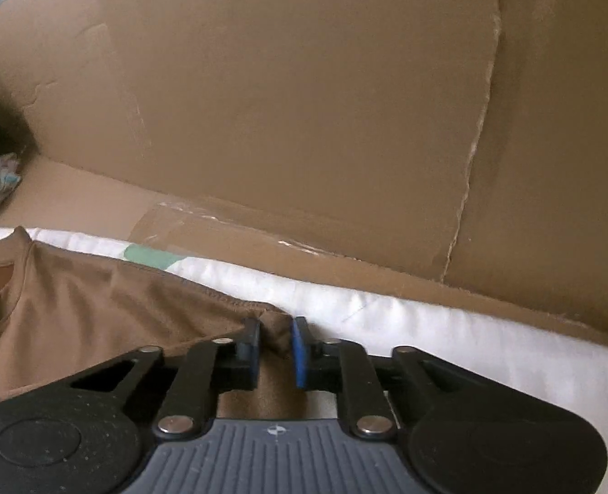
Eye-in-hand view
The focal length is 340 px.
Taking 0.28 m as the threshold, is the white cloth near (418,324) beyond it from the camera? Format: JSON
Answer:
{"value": false}
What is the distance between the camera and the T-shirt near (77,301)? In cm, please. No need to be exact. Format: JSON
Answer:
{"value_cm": 17}
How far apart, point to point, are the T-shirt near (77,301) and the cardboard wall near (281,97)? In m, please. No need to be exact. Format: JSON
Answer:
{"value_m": 0.17}
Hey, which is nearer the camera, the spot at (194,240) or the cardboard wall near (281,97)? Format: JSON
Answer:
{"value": "cardboard wall near (281,97)"}
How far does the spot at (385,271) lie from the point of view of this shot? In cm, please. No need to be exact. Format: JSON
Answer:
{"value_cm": 18}
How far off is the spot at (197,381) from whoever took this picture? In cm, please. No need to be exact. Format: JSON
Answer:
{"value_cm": 7}
